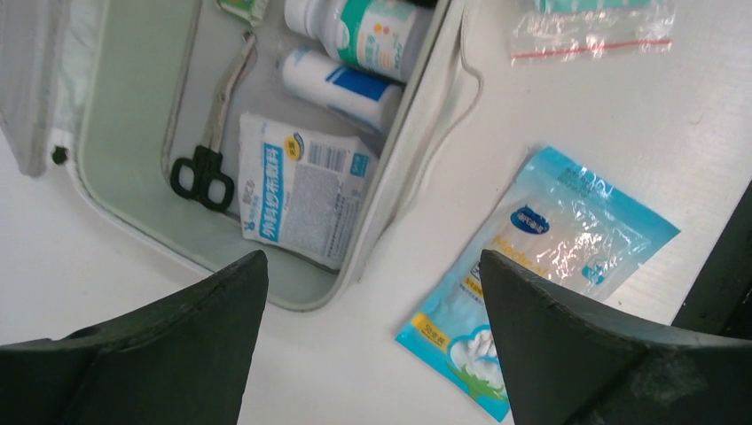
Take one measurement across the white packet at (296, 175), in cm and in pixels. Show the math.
Physical span ~ 9.0 cm
Opposite edges: (272, 245), (312, 131)
Apparent span = sqrt((312 - 272)**2 + (245 - 131)**2) = 121 px
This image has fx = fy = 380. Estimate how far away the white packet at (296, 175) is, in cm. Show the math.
Distance from the camera = focal length * physical span / apparent span = 380 * 9.0 / 121 = 28.3 cm
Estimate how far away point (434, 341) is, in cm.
28.0
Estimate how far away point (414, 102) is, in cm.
18.8
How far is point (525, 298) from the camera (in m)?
0.10
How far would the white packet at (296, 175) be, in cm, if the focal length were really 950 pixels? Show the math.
Distance from the camera = focal length * physical span / apparent span = 950 * 9.0 / 121 = 70.7 cm
